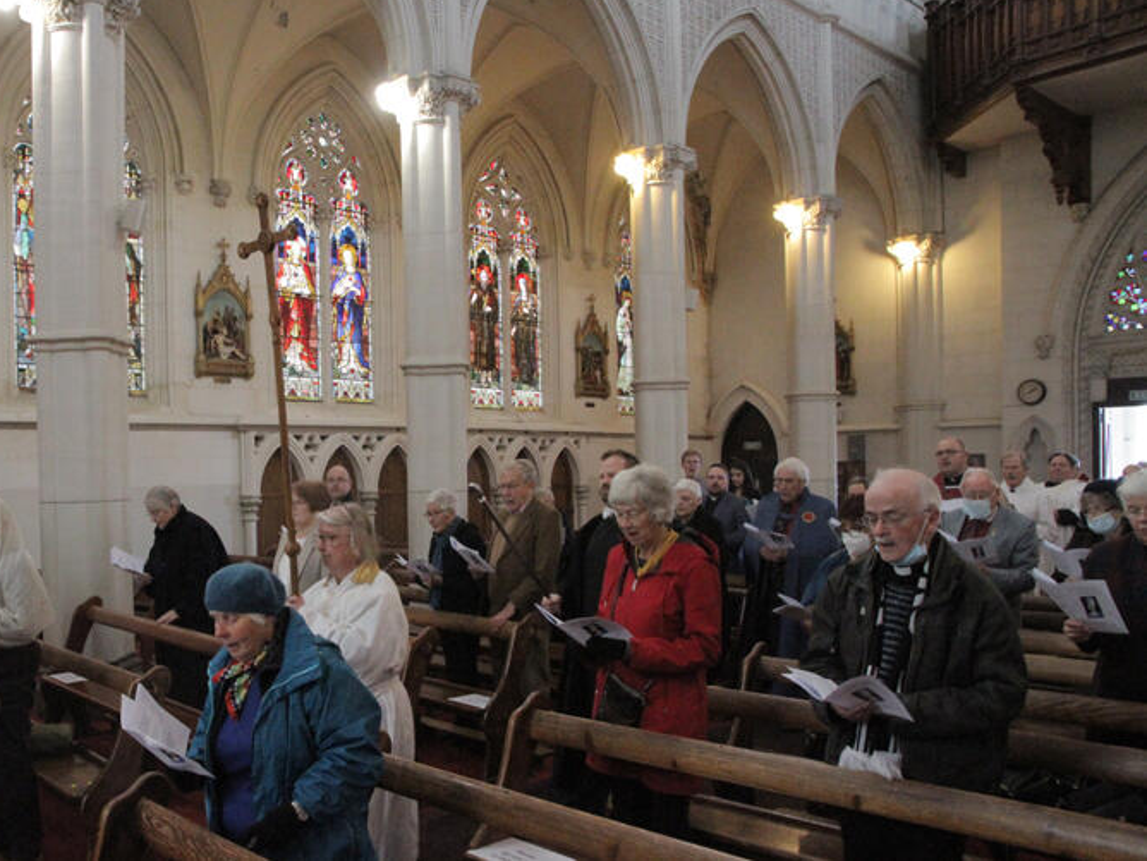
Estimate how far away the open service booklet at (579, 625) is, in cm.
339.8
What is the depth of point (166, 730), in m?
2.980
